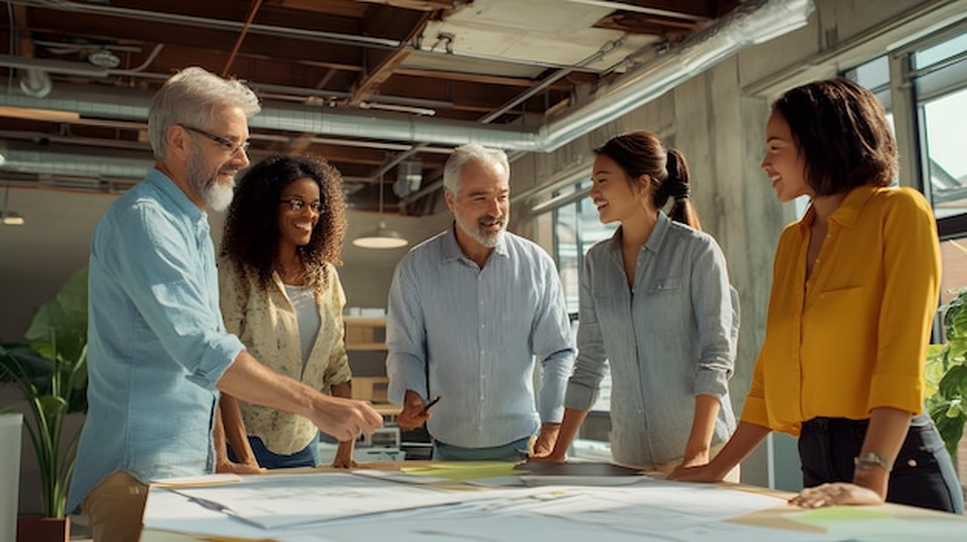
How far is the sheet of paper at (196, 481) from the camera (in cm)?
160.5
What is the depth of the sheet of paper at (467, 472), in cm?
181.8
